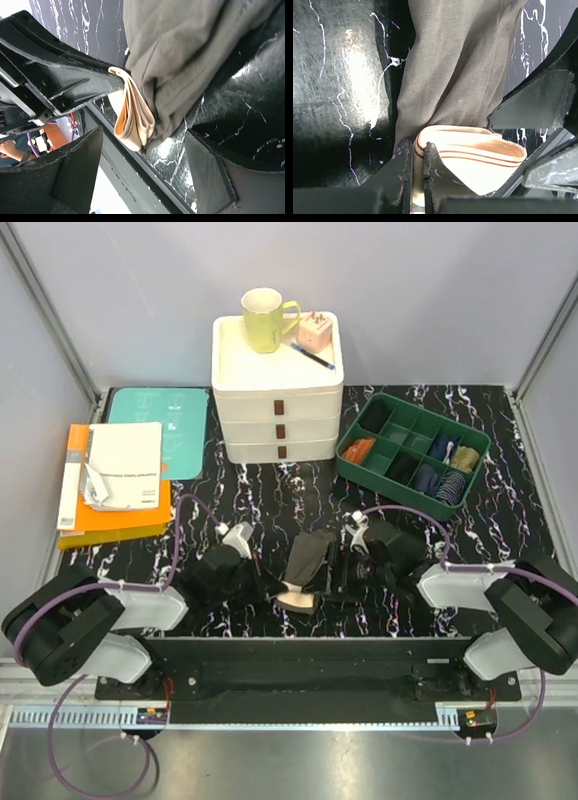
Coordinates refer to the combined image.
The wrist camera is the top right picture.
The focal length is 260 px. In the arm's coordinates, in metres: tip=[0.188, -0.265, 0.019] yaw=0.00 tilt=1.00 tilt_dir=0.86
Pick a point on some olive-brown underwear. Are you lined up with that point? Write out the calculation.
Olive-brown underwear: pixel (467, 46)
Spot straight below the gripper: (420, 148)
Error right in the image ≈ 0.036 m
Error up in the image ≈ 0.060 m
Image right, in the arm's axes = (cos(yaw), sin(yaw)) = (cos(0.00), sin(0.00)) = (1.000, 0.000)
Image up, in the arm's axes = (-sin(yaw), cos(yaw)) = (0.000, 1.000)
Move = error right × image right + error up × image up = 0.036 × (1.000, 0.000) + 0.060 × (0.000, 1.000) = (0.036, 0.060) m
New position = tip + move = (0.188, -0.265) + (0.036, 0.060) = (0.224, -0.205) m
Length of the move = √(0.036² + 0.060²) = 0.070 m
Lined up (within 0.02 m)? 0.070 ≥ 0.02, so no
